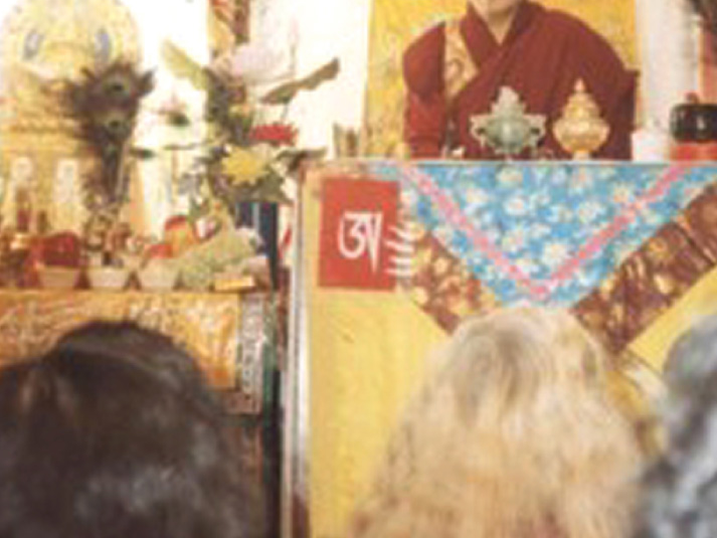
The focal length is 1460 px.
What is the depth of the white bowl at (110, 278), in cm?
407.4
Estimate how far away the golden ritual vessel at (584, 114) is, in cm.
416.8
